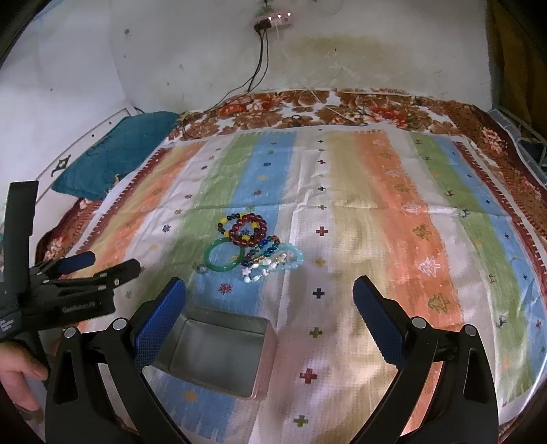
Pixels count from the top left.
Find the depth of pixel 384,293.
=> Around 25.9 centimeters.
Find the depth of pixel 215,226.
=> Around 41.6 centimeters.
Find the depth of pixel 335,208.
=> Around 38.2 centimeters.
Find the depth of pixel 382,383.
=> Around 17.2 centimeters.
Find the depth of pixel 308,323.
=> Around 24.9 centimeters.
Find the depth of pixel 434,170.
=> Around 43.4 centimeters.
